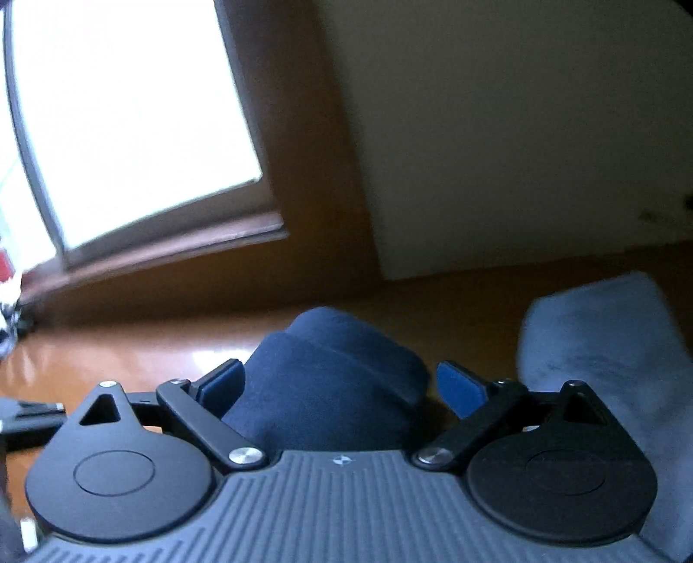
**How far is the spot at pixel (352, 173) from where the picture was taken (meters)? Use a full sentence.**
Looking through the camera, the spot at pixel (352, 173) is about 0.325 meters away.

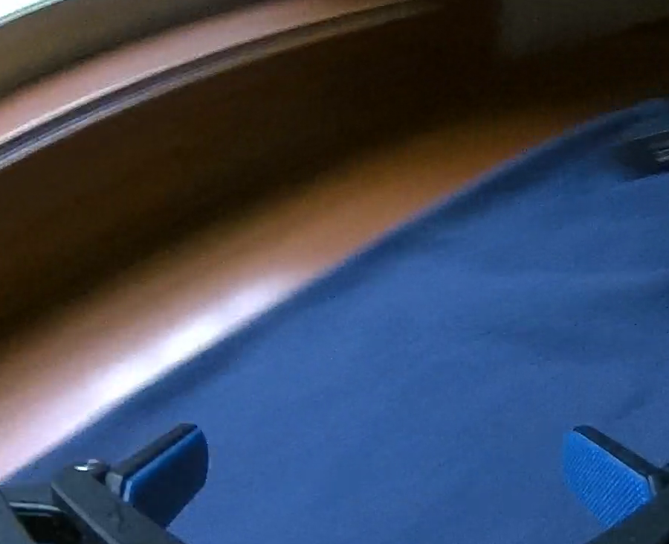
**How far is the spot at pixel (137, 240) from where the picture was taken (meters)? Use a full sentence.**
Looking through the camera, the spot at pixel (137, 240) is about 0.319 meters away.

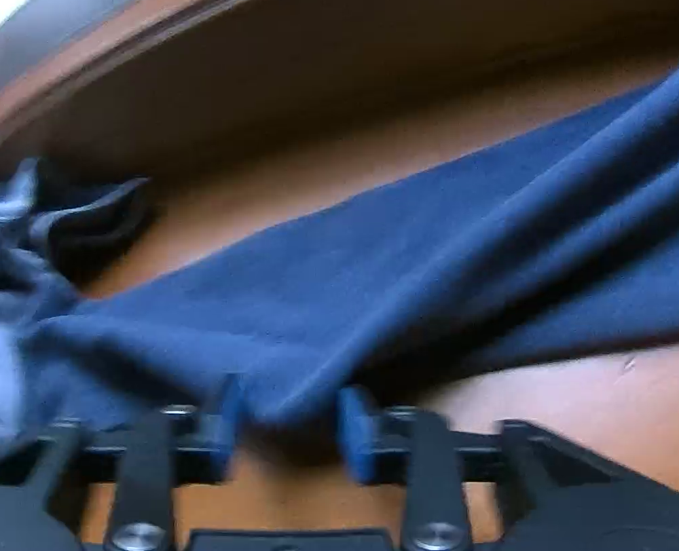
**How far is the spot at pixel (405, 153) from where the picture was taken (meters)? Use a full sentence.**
Looking through the camera, the spot at pixel (405, 153) is about 0.237 meters away.

